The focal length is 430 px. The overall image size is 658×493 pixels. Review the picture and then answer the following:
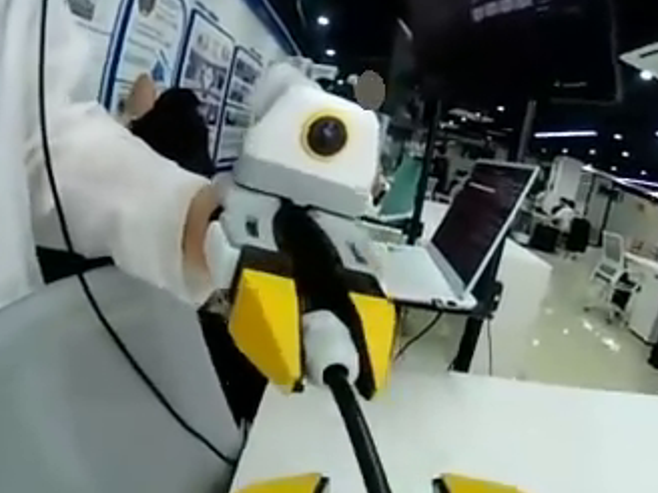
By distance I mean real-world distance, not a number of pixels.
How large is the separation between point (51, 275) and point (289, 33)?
15.480 feet

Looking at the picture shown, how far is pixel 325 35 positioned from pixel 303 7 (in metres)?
0.55

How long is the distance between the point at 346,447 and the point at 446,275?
39.8cm

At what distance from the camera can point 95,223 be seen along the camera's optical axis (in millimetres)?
310

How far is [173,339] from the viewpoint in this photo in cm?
39.4

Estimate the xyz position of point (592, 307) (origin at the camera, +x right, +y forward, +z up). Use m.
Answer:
(2.961, 4.078, -0.641)

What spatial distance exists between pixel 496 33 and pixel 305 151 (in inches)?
24.33

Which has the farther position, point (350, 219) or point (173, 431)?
point (173, 431)

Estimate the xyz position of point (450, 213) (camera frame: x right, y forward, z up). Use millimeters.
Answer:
(268, 917, 77)

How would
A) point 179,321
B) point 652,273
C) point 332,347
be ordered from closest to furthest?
point 332,347 → point 179,321 → point 652,273

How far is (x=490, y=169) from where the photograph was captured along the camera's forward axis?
2.625 feet

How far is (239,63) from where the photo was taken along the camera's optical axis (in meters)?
3.52

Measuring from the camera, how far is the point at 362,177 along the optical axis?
0.762 ft

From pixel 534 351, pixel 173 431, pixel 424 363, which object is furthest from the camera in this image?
pixel 534 351

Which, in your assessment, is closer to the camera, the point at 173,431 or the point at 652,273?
the point at 173,431

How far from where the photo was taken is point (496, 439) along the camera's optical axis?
1.728ft

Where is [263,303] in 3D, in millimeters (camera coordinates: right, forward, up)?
(-25, 158, -21)

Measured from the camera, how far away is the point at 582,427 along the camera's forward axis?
568mm

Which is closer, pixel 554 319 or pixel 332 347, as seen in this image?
pixel 332 347

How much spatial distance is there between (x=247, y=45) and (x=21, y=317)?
390.2 centimetres

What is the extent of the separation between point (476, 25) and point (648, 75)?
137.86 inches

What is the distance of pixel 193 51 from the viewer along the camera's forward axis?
2701 mm

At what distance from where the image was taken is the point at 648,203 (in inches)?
182.74
